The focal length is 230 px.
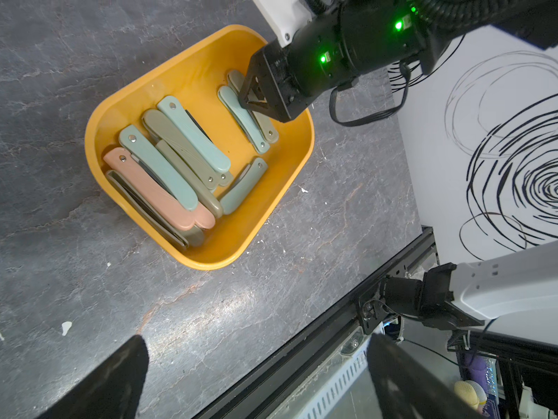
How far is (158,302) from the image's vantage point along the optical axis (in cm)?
23.0

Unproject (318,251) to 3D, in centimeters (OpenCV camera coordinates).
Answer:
(6.3, 6.5, 39.6)

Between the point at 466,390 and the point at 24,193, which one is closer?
the point at 24,193

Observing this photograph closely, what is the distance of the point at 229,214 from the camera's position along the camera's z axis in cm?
28.3

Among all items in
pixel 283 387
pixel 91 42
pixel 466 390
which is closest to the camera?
pixel 91 42

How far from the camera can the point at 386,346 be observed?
0.285 ft

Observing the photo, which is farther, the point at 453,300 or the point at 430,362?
the point at 430,362

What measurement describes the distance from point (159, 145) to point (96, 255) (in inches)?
4.49

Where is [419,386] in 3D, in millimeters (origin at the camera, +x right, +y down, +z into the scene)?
(39, 47, 70)

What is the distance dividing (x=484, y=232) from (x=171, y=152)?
73.5 cm

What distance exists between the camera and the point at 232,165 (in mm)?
303

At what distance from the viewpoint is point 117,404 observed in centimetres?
7.0

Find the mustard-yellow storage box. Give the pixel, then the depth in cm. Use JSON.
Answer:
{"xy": [289, 171], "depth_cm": 29.4}

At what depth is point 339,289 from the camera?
1.380 feet

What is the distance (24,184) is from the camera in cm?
17.4

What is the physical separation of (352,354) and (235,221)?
1.030 ft

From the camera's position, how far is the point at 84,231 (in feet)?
0.646

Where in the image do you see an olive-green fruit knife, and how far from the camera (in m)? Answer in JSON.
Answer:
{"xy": [270, 129], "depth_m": 0.328}

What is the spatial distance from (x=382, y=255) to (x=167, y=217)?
0.456 metres
